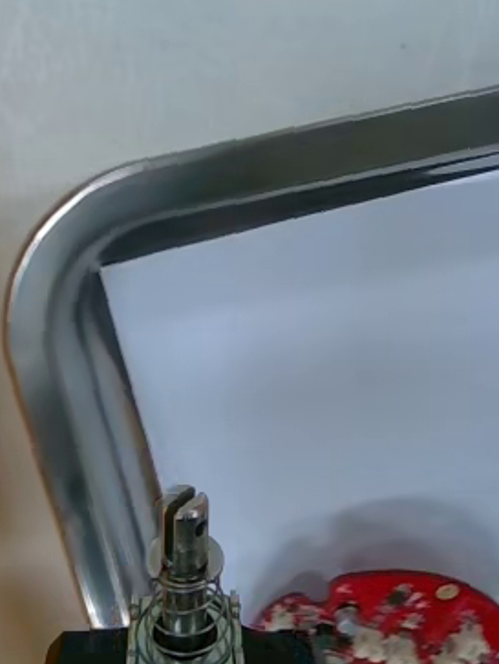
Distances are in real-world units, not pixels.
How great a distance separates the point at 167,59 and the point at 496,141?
0.256 ft

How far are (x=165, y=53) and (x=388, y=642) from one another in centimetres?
17.8

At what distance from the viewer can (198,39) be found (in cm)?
17.0

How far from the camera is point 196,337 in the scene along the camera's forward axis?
0.628 ft

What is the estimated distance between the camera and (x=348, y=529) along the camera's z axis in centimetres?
22.1

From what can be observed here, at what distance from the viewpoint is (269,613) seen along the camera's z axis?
0.215 m

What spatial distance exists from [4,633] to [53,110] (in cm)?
15.5

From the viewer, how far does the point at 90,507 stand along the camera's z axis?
6.86 inches

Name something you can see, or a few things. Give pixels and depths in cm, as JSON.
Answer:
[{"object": "tray", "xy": [59, 295], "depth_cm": 15.8}]

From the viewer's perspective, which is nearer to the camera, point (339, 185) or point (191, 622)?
point (191, 622)

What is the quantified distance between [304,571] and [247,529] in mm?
24

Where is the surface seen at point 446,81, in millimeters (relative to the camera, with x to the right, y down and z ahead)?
(50, -63, 183)

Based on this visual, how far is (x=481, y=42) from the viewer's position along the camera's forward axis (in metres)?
0.182

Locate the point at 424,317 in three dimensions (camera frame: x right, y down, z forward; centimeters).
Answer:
(4.8, -0.4, 20.2)

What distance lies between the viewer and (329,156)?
15.4 cm

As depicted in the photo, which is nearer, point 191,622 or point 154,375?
point 191,622

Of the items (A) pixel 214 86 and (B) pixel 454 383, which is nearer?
(A) pixel 214 86

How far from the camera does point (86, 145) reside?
17.4 centimetres
